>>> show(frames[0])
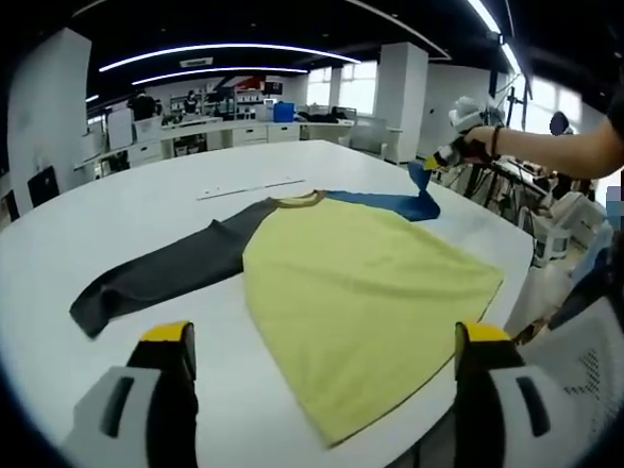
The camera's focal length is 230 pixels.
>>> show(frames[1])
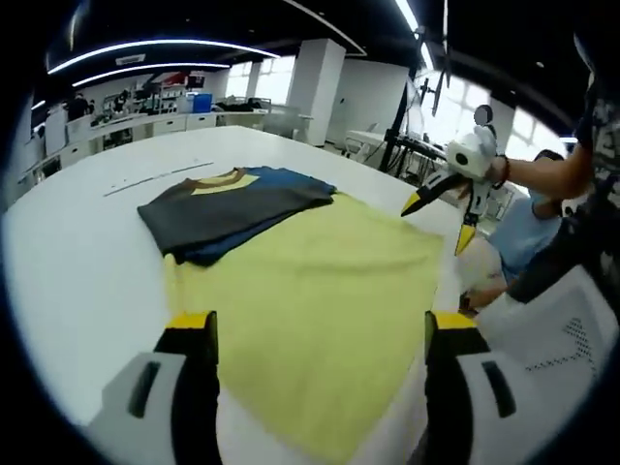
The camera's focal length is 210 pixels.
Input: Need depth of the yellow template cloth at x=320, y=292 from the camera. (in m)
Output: Approximately 0.190 metres.
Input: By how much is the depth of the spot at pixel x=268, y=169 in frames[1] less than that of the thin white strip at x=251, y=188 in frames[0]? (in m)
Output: 0.109 metres.
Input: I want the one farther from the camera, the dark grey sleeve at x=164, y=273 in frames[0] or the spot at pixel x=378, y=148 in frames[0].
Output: The spot at pixel x=378, y=148 in frames[0].
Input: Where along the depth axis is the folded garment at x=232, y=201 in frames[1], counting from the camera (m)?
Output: Approximately 0.291 metres.
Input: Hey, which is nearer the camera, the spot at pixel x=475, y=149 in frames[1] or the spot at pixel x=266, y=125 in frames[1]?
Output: The spot at pixel x=475, y=149 in frames[1].
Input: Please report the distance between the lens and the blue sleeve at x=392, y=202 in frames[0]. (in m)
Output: Approximately 0.504 metres.
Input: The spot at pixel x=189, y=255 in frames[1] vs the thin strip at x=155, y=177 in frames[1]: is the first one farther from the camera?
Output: Nope.
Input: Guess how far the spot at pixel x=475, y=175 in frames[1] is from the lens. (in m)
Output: Approximately 0.236 metres.
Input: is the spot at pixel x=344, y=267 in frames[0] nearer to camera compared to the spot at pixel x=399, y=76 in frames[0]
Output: Yep.
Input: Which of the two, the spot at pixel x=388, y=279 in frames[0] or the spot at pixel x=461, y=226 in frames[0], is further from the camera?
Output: The spot at pixel x=461, y=226 in frames[0].
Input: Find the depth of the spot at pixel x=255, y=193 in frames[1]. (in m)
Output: Approximately 0.329 metres.
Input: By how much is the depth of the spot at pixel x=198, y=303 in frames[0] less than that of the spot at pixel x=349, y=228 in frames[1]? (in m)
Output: 0.060 metres.
